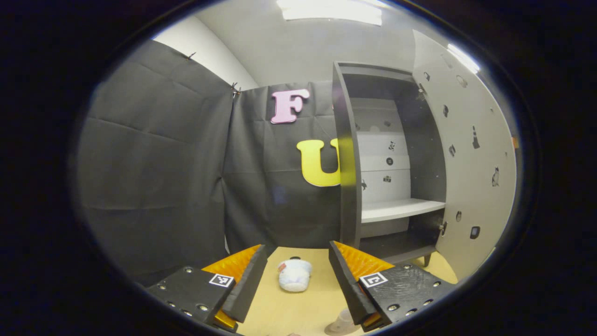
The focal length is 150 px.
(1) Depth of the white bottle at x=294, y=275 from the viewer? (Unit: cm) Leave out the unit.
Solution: 42.6
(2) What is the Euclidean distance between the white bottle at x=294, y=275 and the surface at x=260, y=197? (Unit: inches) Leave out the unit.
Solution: 24.5
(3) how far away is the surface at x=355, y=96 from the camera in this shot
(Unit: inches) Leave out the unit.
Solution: 27.7
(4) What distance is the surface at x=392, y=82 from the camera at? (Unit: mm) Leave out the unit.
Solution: 468
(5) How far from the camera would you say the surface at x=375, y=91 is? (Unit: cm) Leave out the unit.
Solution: 59.9
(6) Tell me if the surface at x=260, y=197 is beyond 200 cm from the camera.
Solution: no
